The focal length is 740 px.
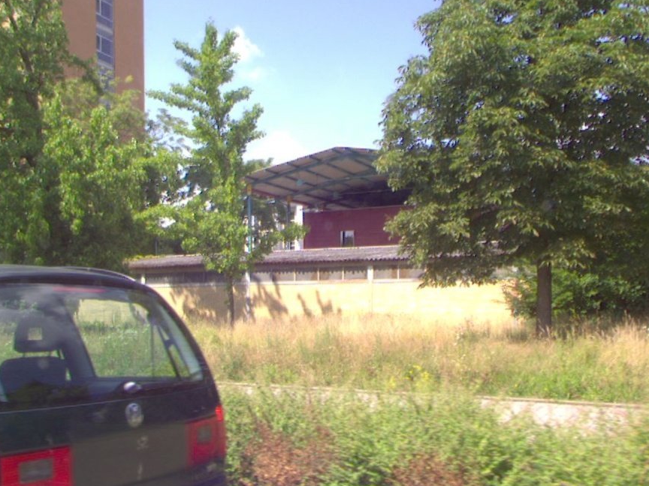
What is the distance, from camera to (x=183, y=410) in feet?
10.4

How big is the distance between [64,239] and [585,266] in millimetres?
17086

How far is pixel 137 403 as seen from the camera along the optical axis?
2.93 metres

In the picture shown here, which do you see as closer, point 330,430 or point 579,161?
point 330,430

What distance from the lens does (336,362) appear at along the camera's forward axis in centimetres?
1257

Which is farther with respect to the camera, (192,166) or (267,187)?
(267,187)

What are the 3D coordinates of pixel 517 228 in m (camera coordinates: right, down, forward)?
(4.04, -0.27, 16.05)

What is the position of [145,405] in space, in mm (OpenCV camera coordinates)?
(-726, 632, 2899)

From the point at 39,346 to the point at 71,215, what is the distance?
17324 millimetres

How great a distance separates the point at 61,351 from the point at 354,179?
1905 inches

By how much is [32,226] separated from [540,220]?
44.6ft

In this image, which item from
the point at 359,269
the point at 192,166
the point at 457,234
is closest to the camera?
the point at 457,234

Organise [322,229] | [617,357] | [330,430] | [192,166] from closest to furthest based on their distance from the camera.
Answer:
[330,430]
[617,357]
[192,166]
[322,229]

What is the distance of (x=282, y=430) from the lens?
5117 mm

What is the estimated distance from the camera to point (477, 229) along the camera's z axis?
16.3 meters

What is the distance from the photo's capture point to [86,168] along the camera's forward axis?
20241 mm

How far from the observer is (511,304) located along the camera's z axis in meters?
24.3

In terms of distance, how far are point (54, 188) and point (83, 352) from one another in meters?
22.8

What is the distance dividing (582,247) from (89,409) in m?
12.5

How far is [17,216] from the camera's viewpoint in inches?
809

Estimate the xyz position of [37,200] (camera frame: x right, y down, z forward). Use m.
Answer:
(-8.11, -1.16, 20.48)

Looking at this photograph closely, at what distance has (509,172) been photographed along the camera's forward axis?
48.0 feet

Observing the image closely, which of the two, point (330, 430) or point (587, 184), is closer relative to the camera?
point (330, 430)
